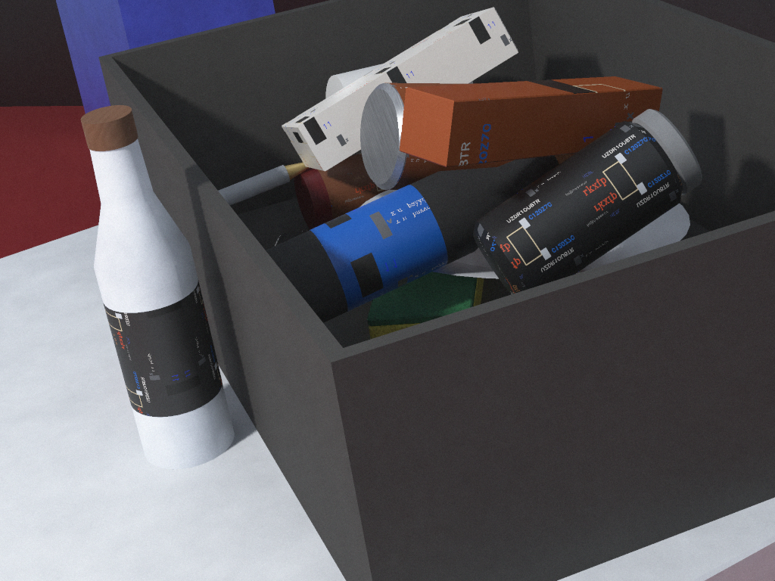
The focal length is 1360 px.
The bottle at pixel 399,235 and the box at pixel 517,117 sit about eleven centimetres from each other.
Looking at the jar at pixel 588,203 and pixel 365,393, what sits nearer the lens is pixel 365,393.
Relative to the camera, the bottle at pixel 399,235 sits at a depth of eighty-nine centimetres.
The photo places pixel 530,576 at a depth of seventy-one centimetres.
